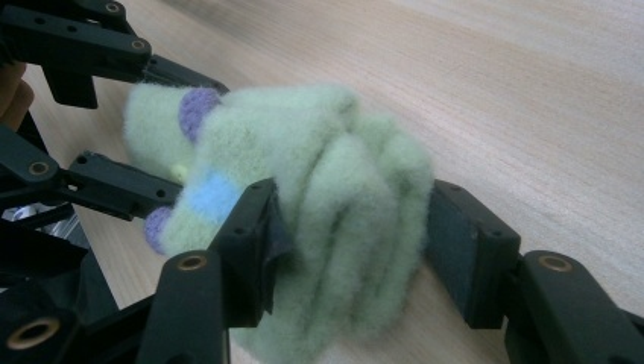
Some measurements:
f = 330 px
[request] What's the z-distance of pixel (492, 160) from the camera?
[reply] I'd say 10.9 centimeters.
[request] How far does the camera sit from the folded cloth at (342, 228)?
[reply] It's roughly 8.4 centimeters from the lens.
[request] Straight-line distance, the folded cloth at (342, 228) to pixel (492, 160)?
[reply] Just about 6.1 centimeters.
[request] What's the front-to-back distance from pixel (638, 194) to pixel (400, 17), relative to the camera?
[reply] Pixel (400, 17) is farther by 5.3 centimeters.
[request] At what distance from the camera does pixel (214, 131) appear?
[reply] Depth: 9.7 centimeters.
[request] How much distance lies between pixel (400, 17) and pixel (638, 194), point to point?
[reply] I get 10.6 centimeters.
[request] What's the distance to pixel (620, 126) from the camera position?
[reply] Looks like 9.7 centimeters.
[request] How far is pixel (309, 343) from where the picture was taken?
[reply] Around 9.0 centimeters.
